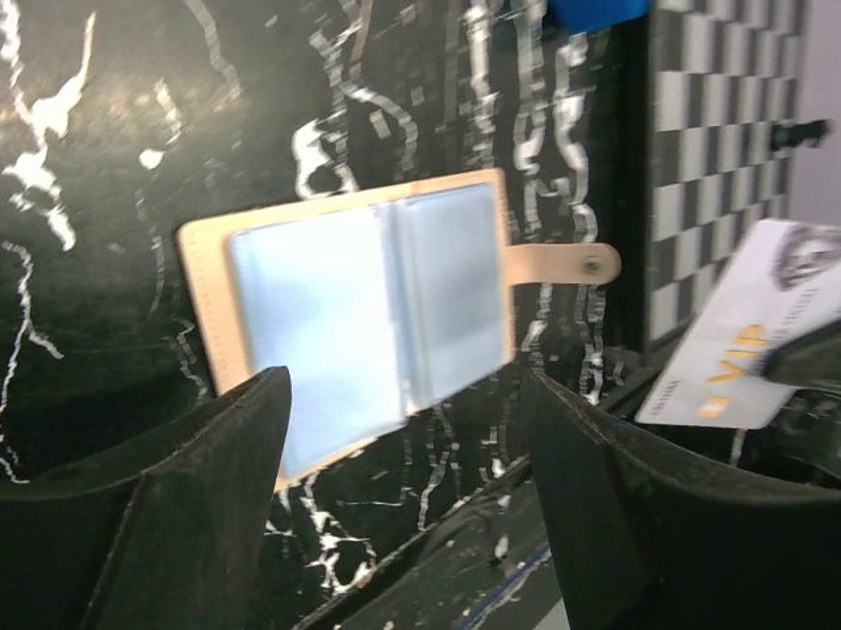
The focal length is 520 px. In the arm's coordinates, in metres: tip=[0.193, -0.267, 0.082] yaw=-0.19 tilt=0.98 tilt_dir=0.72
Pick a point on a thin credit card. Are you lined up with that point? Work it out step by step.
Thin credit card: at (775, 294)
Spot straight below the gripper: (293, 347)
Offset right in the image ≈ 0.094 m
Offset up in the image ≈ 0.026 m
Image right, in the arm's axes = (cos(yaw), sin(yaw)) = (cos(-0.19), sin(-0.19)) = (0.982, -0.189)
Image up, in the arm's axes = (-sin(yaw), cos(yaw)) = (0.189, 0.982)
Move = offset right × image right + offset up × image up = 0.094 × (0.982, -0.189) + 0.026 × (0.189, 0.982) = (0.097, 0.008) m
Goal = tip + move = (0.193, -0.267) + (0.097, 0.008) = (0.290, -0.259) m
Distance to move = √(0.097² + 0.008²) = 0.097 m
Lined up (within 0.02 m)? 0.097 ≥ 0.02, so no
